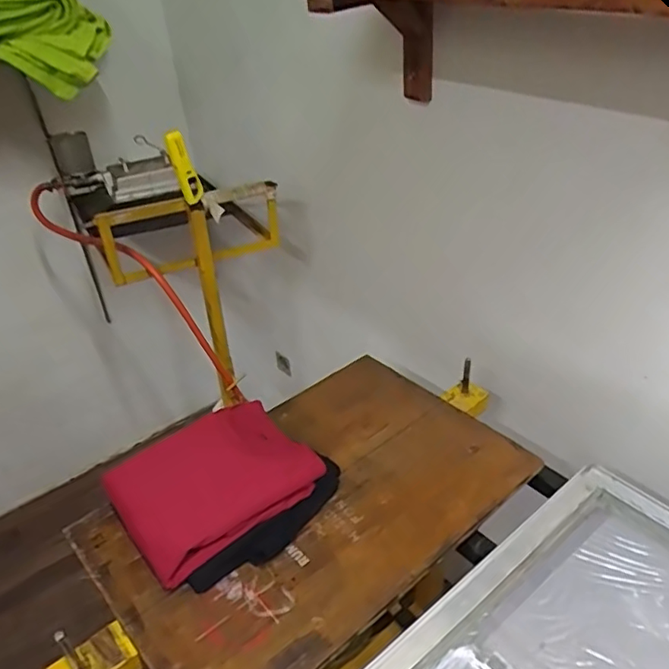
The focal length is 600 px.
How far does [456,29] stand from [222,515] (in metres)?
0.882

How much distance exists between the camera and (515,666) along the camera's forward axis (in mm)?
658

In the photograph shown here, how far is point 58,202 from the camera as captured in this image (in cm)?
164.0

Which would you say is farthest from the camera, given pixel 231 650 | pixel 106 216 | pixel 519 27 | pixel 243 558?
pixel 106 216

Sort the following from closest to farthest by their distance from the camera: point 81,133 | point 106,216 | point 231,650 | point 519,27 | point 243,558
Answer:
point 231,650
point 243,558
point 519,27
point 106,216
point 81,133

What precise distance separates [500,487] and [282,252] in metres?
1.018

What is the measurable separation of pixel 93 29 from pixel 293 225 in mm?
672

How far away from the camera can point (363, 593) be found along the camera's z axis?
75.2 centimetres

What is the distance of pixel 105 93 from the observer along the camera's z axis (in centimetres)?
160.3

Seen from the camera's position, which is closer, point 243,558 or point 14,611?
point 243,558

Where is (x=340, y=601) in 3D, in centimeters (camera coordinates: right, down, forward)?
(0.8, 34.1, 74.5)

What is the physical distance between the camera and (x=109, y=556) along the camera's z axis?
0.806m

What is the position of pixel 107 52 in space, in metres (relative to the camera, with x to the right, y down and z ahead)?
(-0.572, -0.709, 1.558)

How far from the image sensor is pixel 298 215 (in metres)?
1.620

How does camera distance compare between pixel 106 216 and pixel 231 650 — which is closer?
pixel 231 650

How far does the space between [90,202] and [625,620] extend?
5.464 feet

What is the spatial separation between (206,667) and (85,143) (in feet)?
4.804

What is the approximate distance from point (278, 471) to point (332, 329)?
3.769 feet

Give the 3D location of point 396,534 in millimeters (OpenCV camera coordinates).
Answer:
(88, 282, 822)

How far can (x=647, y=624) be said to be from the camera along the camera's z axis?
686 mm

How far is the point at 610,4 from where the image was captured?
593 mm

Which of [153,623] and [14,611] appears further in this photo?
[14,611]

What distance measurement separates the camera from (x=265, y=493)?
2.665 ft
